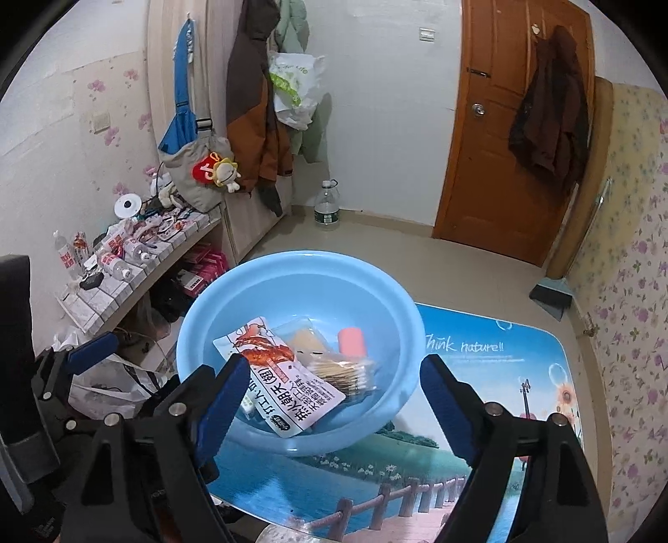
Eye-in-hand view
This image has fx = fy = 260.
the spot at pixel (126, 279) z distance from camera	61.7 cm
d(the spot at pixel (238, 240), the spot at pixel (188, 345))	108.9 cm
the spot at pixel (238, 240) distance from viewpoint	121.6 cm
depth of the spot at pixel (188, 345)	22.2 cm
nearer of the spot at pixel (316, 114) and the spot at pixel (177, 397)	The spot at pixel (177, 397)
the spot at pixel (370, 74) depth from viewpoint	103.7 cm
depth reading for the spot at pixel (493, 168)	116.3 cm
